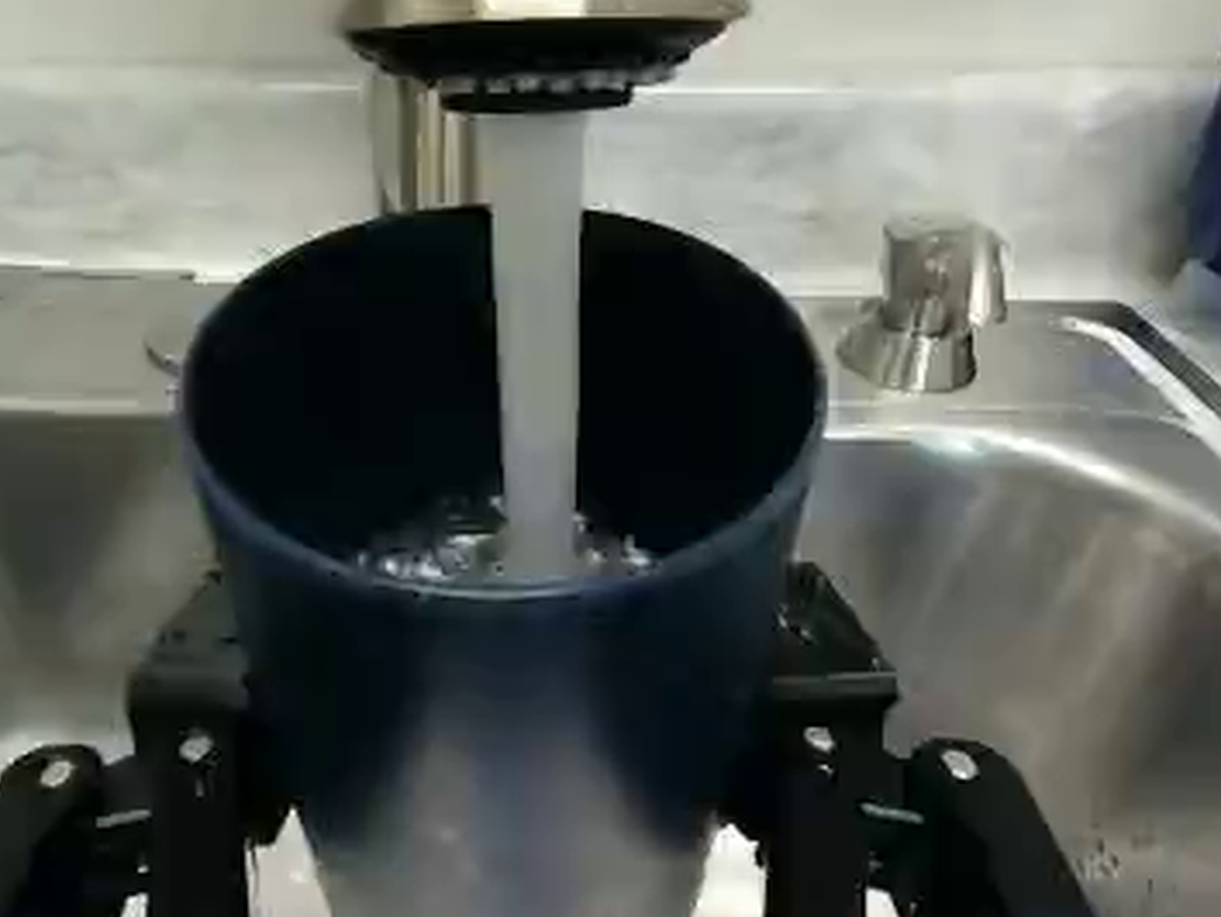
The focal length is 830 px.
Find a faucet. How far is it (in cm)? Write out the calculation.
Location: (908, 339)
Opposite edges: (900, 386), (964, 219)
Span in pixels = √((964 − 900)² + (386 − 219)²) = 179 px
Physical span ≈ 6.9 cm
Depth = focal length × physical span ÷ span in pixels = 830 × 6.9 ÷ 179 = 32.0 cm
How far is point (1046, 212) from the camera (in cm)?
39.0
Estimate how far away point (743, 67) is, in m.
0.386
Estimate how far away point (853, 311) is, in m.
0.372
